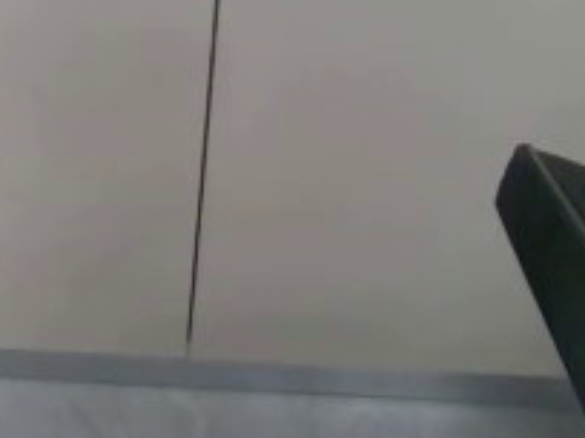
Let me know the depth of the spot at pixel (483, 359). Roughly 76.7 cm from the viewpoint.
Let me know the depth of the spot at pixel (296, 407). Roughly 85.5 cm from the viewpoint.
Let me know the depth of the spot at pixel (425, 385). Roughly 86.7 cm from the viewpoint.
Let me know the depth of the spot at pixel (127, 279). Roughly 68.2 cm from the viewpoint.
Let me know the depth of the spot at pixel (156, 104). Roughly 57.5 cm from the viewpoint.
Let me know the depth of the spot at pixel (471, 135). Roughly 61.0 cm from the viewpoint.
